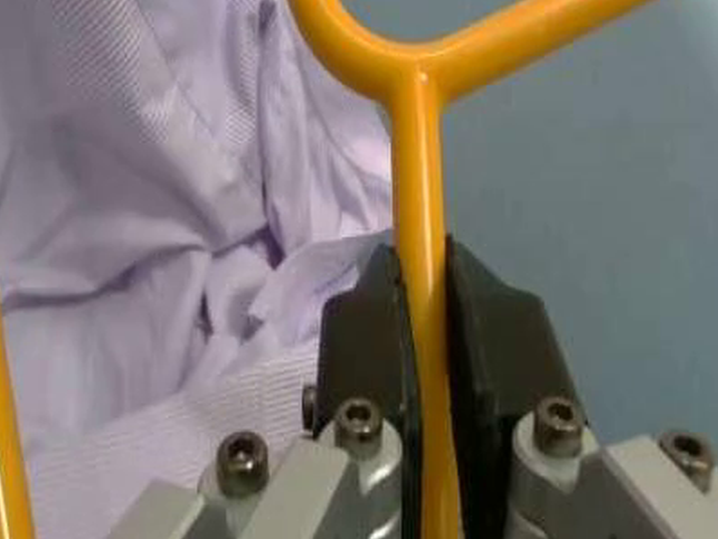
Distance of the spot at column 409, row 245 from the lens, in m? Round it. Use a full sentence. Seen from the camera, the spot at column 409, row 245 lies at a depth of 0.13m.
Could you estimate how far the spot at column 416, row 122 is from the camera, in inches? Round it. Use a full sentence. The range from the camera to the spot at column 416, row 122 is 5in.
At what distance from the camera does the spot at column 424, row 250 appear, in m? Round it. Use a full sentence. Measured from the camera, the spot at column 424, row 250 is 0.13m away.
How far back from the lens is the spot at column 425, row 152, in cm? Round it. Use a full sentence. The spot at column 425, row 152 sits 13cm from the camera.
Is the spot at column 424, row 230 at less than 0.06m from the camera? Nope
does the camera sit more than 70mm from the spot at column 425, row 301 Yep
